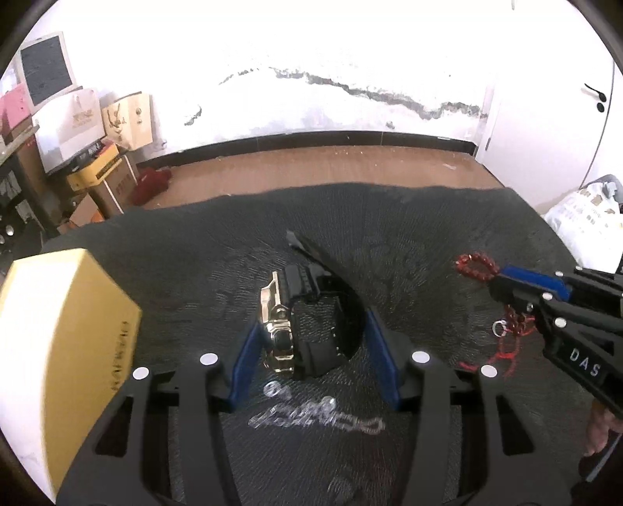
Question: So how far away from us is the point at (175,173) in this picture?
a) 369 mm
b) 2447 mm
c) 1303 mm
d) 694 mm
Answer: c

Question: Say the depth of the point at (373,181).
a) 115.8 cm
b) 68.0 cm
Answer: a

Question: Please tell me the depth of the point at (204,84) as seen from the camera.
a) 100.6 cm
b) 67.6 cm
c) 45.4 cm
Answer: a

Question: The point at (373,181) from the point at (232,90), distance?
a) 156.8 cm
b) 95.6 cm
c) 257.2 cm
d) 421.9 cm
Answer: b

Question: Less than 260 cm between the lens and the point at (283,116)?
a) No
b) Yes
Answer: b

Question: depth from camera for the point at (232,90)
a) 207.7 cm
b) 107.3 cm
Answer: b

